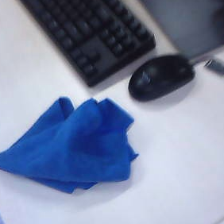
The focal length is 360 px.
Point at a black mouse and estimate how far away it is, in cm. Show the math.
Location: (162, 75)
Opposite edges: (129, 91), (189, 61)
Size in pixels = √((189 − 129)² + (91 − 61)²) = 67 px
Real size ≈ 10.9 cm
Distance = focal length × real size / size in pixels = 360 × 10.9 / 67 = 58.6 cm
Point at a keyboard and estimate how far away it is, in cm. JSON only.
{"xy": [72, 4], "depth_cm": 63.3}
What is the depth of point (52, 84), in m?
0.599
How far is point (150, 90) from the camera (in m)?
0.555
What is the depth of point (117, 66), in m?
0.590
